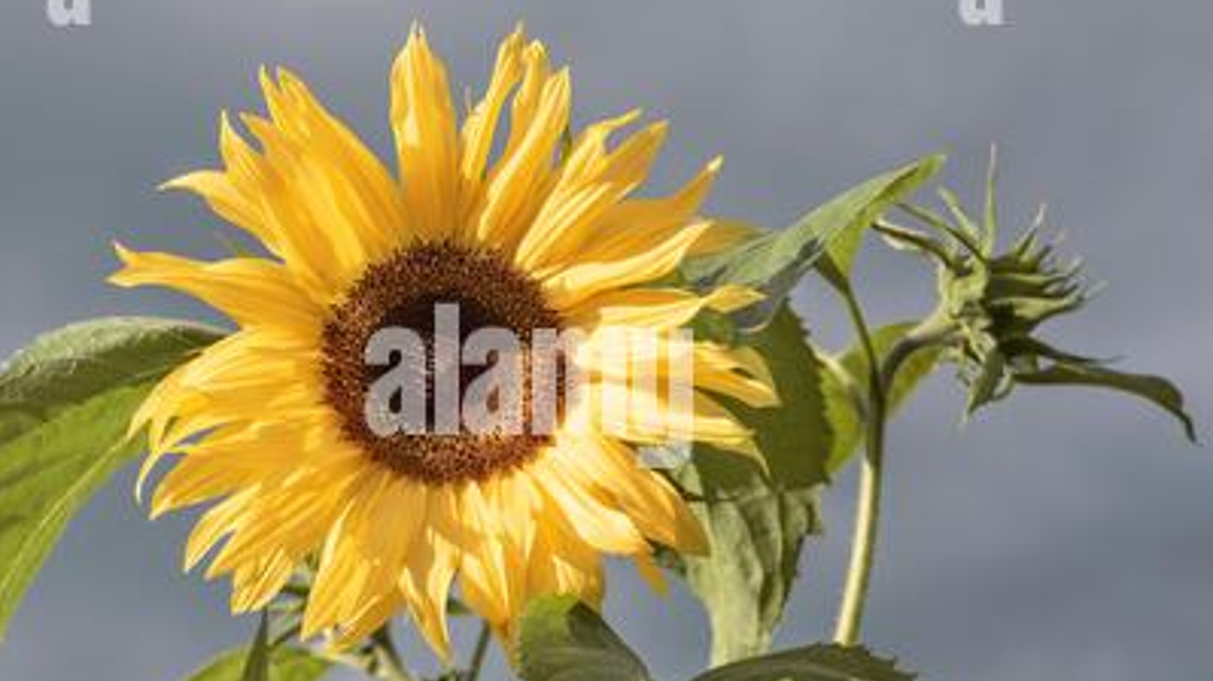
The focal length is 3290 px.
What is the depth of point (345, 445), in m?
0.77
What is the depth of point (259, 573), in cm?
74.7
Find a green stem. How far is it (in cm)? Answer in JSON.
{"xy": [864, 484], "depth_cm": 86.4}
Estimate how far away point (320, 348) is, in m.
0.77
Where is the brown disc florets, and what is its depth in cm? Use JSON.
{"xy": [427, 320], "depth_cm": 78.9}
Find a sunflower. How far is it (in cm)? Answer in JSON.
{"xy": [399, 272], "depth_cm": 78.3}
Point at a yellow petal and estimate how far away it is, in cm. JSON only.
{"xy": [427, 138], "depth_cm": 75.2}
